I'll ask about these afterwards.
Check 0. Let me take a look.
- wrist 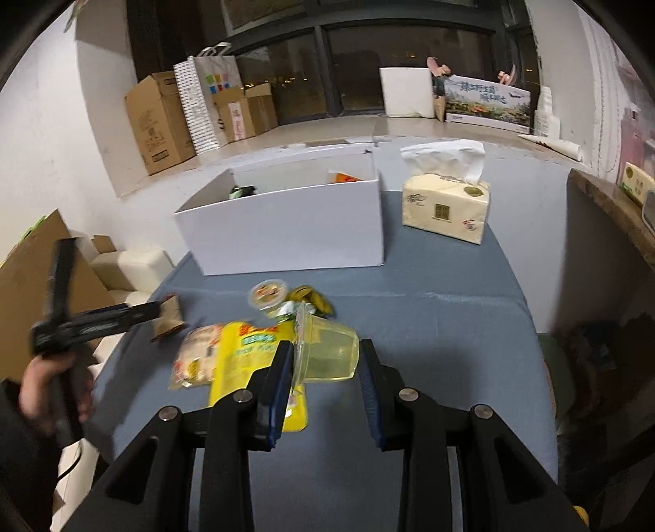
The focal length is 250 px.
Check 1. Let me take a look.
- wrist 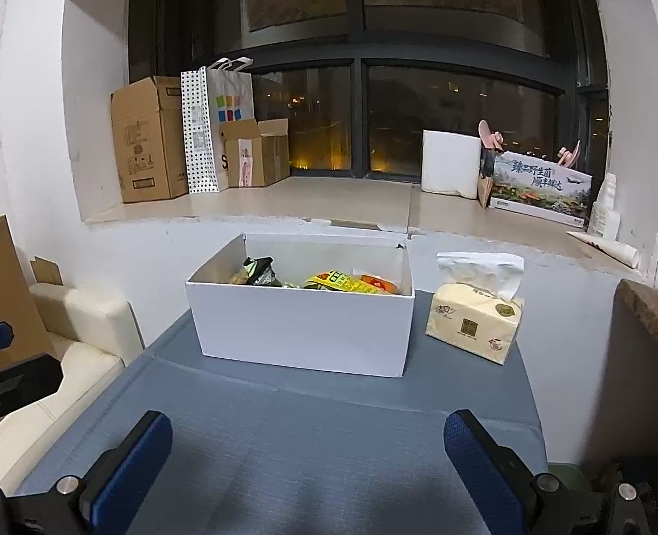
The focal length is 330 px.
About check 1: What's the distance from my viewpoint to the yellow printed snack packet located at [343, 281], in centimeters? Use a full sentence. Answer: From where the picture was taken, the yellow printed snack packet located at [343, 281] is about 45.4 centimeters away.
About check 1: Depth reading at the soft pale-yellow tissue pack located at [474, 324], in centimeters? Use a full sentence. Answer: The camera's distance to the soft pale-yellow tissue pack located at [474, 324] comes out to 43.0 centimeters.
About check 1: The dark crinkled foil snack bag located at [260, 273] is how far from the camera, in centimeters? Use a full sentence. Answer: From the look of it, the dark crinkled foil snack bag located at [260, 273] is 49.7 centimeters from the camera.
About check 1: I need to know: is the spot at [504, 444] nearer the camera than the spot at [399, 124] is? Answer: yes
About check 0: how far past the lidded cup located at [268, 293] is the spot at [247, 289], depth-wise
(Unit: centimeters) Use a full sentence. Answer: The front-to-back separation from the lidded cup located at [268, 293] back to the spot at [247, 289] is 5.5 centimeters.
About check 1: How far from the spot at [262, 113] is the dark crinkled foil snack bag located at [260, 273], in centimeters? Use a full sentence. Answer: From the dark crinkled foil snack bag located at [260, 273] to the spot at [262, 113] it is 86.0 centimeters.
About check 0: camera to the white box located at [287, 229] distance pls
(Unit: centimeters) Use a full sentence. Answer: From the look of it, the white box located at [287, 229] is 30.7 centimeters from the camera.
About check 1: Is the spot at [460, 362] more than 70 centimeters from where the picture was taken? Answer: no
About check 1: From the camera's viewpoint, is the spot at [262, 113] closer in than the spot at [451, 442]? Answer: no
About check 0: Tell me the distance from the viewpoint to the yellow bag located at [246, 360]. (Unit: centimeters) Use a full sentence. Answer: Relative to the camera, the yellow bag located at [246, 360] sits at a depth of 22.8 centimeters.
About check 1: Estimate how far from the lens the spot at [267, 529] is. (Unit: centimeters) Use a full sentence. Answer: The camera is separated from the spot at [267, 529] by 21.5 centimeters.
